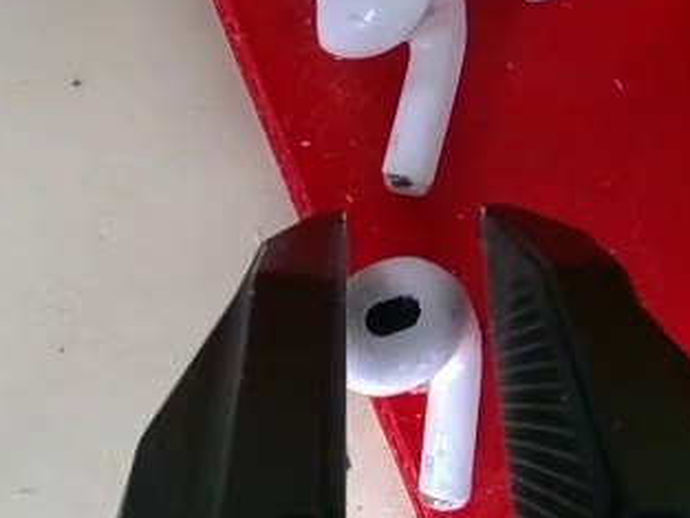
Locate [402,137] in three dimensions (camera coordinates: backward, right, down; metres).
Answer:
(-0.113, 0.008, -0.016)

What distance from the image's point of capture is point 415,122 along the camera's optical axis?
0.112 m

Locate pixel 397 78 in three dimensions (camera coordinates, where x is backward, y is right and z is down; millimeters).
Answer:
(-120, 7, -25)

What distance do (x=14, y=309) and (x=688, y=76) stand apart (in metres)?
0.104

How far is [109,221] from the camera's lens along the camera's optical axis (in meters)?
0.127

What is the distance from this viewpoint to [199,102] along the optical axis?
0.401 feet

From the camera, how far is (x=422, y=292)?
0.104 m

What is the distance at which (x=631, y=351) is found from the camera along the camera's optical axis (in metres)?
0.069

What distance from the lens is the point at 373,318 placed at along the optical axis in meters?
0.103

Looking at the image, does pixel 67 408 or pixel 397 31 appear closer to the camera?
pixel 397 31

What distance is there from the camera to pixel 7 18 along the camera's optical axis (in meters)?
0.122

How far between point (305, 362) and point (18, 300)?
7.6cm

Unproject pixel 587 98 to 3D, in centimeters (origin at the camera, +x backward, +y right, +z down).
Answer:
(-12.1, 3.4, -2.3)

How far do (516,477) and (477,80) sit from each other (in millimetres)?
58

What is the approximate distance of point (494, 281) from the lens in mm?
99

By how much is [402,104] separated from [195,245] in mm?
37

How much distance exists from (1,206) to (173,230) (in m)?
0.025

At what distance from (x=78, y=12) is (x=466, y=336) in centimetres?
7.0

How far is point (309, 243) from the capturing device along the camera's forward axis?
88mm
